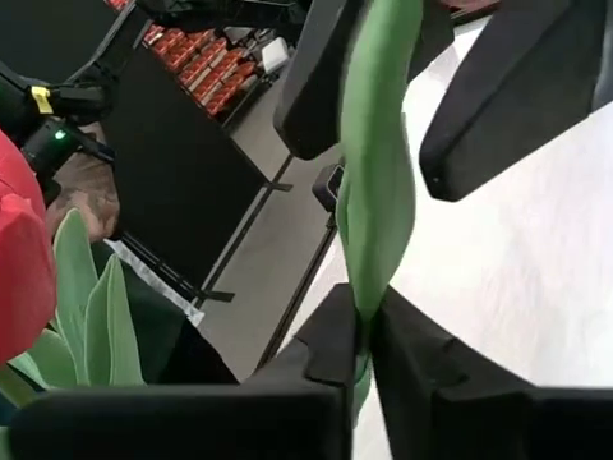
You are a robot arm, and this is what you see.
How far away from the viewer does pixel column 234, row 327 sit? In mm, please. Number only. 1797
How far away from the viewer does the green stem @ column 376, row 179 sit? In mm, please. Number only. 74
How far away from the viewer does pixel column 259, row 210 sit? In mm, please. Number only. 2388
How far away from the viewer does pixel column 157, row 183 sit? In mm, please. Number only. 2024
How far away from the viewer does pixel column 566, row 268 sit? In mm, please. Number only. 320
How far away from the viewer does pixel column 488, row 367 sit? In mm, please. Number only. 63
